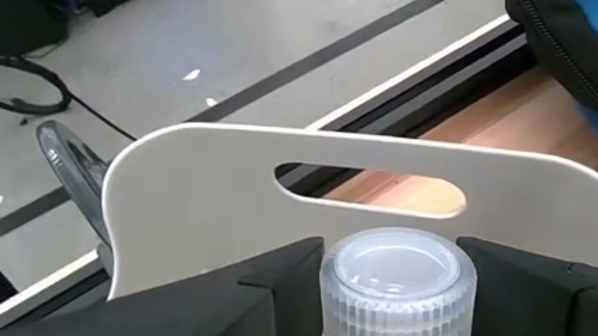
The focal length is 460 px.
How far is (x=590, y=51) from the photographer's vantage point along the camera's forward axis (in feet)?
0.540

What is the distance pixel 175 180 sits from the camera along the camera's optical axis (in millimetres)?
165

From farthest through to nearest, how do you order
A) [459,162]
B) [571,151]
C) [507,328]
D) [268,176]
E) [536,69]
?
[536,69] > [571,151] > [268,176] > [459,162] > [507,328]

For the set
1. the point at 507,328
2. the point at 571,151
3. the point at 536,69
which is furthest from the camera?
the point at 536,69

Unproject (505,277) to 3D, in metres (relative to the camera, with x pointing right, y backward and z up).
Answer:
(0.035, -0.073, -0.019)

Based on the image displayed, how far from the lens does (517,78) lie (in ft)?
0.705

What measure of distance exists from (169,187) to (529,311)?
12.9cm

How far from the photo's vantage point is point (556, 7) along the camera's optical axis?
0.176 m

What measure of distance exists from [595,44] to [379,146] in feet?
0.353

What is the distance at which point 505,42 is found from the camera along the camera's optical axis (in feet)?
0.725

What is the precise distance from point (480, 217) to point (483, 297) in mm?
49

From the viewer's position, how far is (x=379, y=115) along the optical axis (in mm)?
214

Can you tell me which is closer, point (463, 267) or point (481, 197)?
point (463, 267)

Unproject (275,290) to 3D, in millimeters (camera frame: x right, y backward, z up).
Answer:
(-3, -63, -17)

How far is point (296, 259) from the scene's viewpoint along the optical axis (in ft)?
0.260

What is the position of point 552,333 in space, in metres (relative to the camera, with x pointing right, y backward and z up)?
(0.037, -0.061, -0.024)

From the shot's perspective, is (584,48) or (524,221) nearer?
(524,221)

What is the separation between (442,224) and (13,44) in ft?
6.210

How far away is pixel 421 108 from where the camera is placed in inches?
8.25

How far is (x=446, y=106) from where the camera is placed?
0.703ft

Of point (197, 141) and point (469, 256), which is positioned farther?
point (197, 141)

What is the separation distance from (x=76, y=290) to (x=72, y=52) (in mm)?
1774
